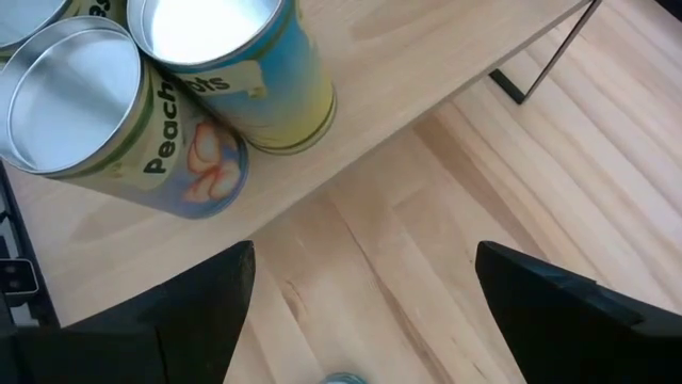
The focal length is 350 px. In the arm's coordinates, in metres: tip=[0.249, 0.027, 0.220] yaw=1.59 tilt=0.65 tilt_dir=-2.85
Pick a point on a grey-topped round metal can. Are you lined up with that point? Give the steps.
Grey-topped round metal can: pixel (27, 16)
Going straight down, the gripper lands at: (398, 275)
Gap right in the image ~ -0.144 m
Gap up in the image ~ 0.102 m
Image right, in the arm's axes = (cos(yaw), sin(yaw)) = (cos(1.59), sin(1.59)) = (-0.019, 1.000)
Image up, in the arm's axes = (-sin(yaw), cos(yaw)) = (-1.000, -0.019)
Move = gap right * image right + gap up * image up = -0.144 * (-0.019, 1.000) + 0.102 * (-1.000, -0.019) = (-0.099, -0.146) m
Target = tip + move = (0.249, 0.027) + (-0.099, -0.146) = (0.150, -0.119) m
Length of the move = sqrt((-0.099)**2 + (-0.146)**2) = 0.176 m
Lined up (within 0.02 m)? 0.176 >= 0.02, so no
